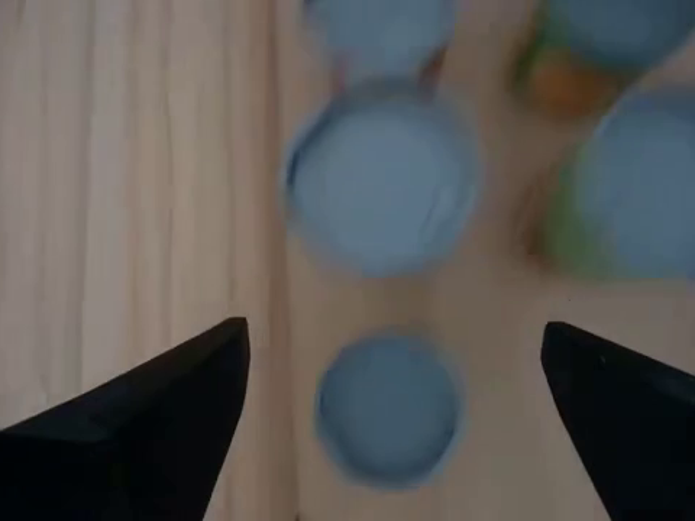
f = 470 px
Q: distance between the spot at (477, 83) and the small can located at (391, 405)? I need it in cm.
16.8
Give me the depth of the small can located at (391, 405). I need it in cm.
19.4
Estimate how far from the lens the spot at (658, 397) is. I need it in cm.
7.0
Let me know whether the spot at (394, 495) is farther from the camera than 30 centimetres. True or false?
false
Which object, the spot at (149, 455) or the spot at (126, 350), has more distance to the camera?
spot at (126, 350)
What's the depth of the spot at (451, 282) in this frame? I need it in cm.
23.0
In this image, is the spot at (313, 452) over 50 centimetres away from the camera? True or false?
false
